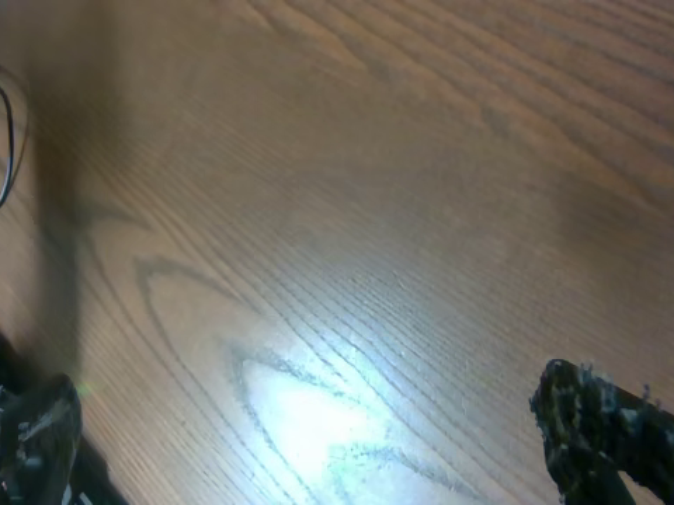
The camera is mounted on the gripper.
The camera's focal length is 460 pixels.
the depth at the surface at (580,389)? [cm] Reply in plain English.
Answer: The surface at (580,389) sits about 8.5 centimeters away.
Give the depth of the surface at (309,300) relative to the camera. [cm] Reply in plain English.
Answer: Roughly 31.1 centimeters from the viewpoint.
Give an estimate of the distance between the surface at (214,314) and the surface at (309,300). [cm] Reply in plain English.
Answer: 8.0 centimeters
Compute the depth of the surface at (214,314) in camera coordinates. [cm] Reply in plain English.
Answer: Approximately 33.8 centimeters.
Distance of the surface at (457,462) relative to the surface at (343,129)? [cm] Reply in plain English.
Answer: Straight line: 21.9 centimeters.
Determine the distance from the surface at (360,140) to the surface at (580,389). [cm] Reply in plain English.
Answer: Roughly 24.3 centimeters in a straight line.
